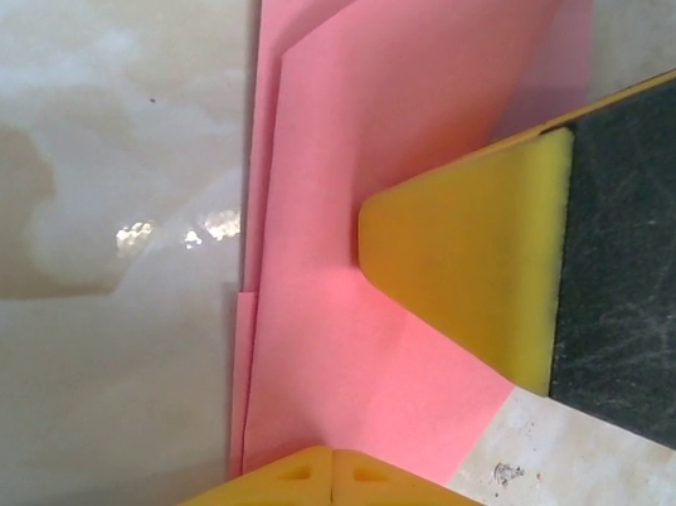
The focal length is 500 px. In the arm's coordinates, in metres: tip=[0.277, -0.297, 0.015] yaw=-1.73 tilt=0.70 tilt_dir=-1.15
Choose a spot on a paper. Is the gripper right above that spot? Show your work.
Paper: at (403, 82)
Spot straight below the gripper: (326, 469)
Error right in the picture ~ 0.017 m
Error up in the picture ~ 0.076 m
Picture right, in the arm's axes = (cos(yaw), sin(yaw)) = (cos(-1.73), sin(-1.73)) = (-0.159, -0.987)
Picture up, in the arm's axes = (-sin(yaw), cos(yaw)) = (0.987, -0.159)
Move = error right * picture right + error up * picture up = 0.017 * (-0.159, -0.987) + 0.076 * (0.987, -0.159) = (0.072, -0.029) m
Goal = tip + move = (0.277, -0.297) + (0.072, -0.029) = (0.349, -0.326) m
Distance to move = sqrt(0.072**2 + (-0.029)**2) = 0.078 m
Lined up (within 0.02 m)? 0.078 >= 0.02, so no
